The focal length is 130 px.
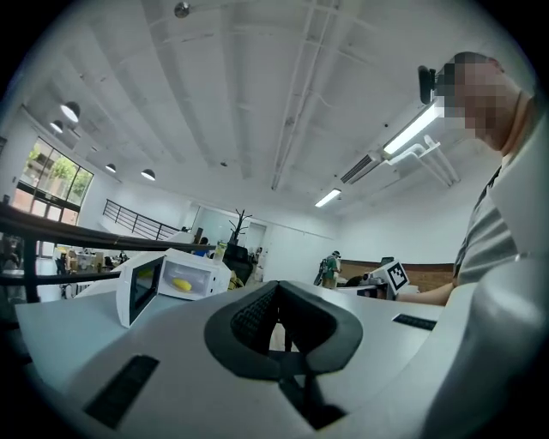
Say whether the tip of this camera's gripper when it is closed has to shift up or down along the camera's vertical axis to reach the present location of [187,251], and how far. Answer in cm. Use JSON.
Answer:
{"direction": "down", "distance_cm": 28.1}

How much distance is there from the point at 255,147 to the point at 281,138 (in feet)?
3.236

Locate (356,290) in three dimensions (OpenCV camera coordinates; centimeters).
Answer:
(15.4, 13.6, 20.9)

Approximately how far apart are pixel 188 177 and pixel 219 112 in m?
3.154

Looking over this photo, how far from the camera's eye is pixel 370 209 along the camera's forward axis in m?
3.365

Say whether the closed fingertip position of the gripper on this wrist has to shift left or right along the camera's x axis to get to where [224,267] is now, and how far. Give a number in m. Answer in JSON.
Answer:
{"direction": "left", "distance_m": 0.354}

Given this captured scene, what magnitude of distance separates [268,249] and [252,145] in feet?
10.712

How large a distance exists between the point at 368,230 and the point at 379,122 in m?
2.789

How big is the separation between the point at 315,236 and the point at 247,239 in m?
2.517

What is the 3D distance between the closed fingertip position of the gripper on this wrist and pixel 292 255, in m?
4.521

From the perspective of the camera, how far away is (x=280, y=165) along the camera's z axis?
324.6cm

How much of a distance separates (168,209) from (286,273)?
197.90 inches

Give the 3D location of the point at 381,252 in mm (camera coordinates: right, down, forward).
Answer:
(2589, 803, 2638)

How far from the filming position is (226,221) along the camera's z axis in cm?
517.6

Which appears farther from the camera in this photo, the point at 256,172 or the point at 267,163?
the point at 256,172

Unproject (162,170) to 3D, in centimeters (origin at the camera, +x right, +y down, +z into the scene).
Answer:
(-470.1, -206.9, 414.3)

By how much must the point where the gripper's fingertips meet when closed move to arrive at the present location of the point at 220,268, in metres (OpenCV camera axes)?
(-0.348, 0.247, 0.622)

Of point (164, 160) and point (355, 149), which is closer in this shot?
point (355, 149)

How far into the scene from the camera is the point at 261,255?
181.54 inches

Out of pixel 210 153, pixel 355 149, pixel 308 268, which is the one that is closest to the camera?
pixel 355 149

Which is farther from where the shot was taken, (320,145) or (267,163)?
(267,163)

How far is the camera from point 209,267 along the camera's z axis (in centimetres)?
70.9

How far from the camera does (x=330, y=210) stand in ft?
15.387

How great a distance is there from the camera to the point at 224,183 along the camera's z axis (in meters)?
4.499

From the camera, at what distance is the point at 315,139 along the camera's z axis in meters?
2.276

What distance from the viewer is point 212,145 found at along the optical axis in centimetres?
319.0

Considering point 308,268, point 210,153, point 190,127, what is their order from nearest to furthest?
point 190,127
point 210,153
point 308,268
